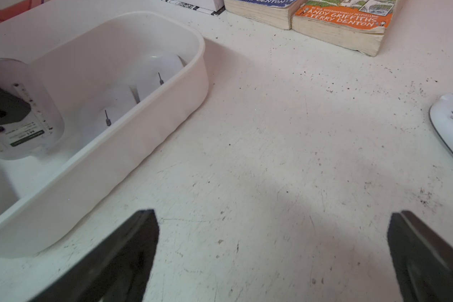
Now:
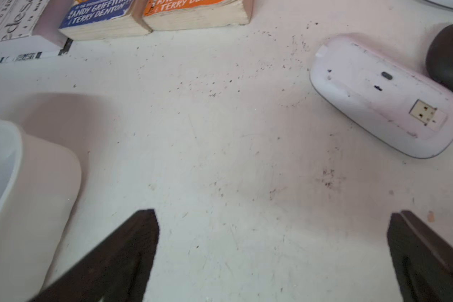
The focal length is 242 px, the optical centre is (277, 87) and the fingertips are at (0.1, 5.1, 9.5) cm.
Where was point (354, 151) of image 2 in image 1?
out of view
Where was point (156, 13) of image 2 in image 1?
[305, 17]
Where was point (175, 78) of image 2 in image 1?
[300, 67]
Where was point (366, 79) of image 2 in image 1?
out of view
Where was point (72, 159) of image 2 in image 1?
[206, 82]
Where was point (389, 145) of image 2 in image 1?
out of view
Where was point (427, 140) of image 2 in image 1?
out of view
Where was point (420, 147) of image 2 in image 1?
out of view
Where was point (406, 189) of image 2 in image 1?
out of view
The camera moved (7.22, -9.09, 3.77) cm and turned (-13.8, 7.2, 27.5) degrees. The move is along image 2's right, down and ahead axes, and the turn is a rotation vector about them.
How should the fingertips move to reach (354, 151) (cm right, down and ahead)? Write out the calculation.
Same point in image 1: out of view, so can't triangulate
Depth: about 19.2 cm
Right of the camera: about 6.2 cm
Down from the camera: about 4.7 cm
From the fingertips = (right, down, depth) - fingertips = (6.2, 4.7, 19.2) - (0.1, 5.1, 9.5) = (6.1, -0.4, 9.7) cm
Is that point where the fingertips would close? no
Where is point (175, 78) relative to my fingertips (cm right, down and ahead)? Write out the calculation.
Same point in image 1: (300, 67)
Lens distortion: small
Without the rotation = (300, 67) rotated by (13.8, -7.2, -27.5) degrees = (244, 7)
Parallax in y = 7 - 78 = -71 px
Pixels from centre = 7 - 87 = -80 px
Depth = (focal length * move down - pixels from centre * move ahead) / parallax = (242 * (-9.09) - (-80) * 3.77) / (-71) = (-2199.78 - (-301.6)) / (-71) = -1898.18 / (-71) = 26.7 cm
Right of the camera = (x - centre x) * depth / focal length = (175 - 277) * 26.7 / 242 = -11.3 cm
Down from the camera = (y - centre y) * depth / focal length = (78 - 87) * 26.7 / 242 = -1.0 cm
From the fingertips = (right, down, depth) - fingertips = (-11.3, -1.0, 26.7) - (0.1, 5.1, 9.5) = (-11.4, -6.1, 17.2) cm
Is that point where the fingertips would close? no
